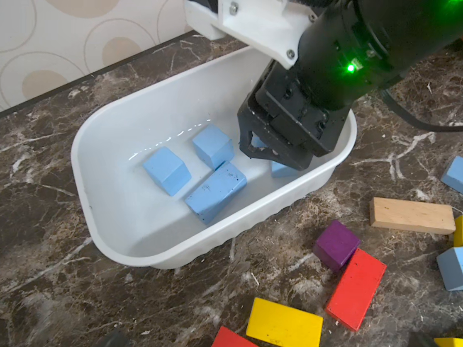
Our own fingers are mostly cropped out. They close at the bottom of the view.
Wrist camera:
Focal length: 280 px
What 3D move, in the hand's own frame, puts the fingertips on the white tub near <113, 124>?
Left by 15 centimeters / up by 1 centimeter / forward by 21 centimeters.

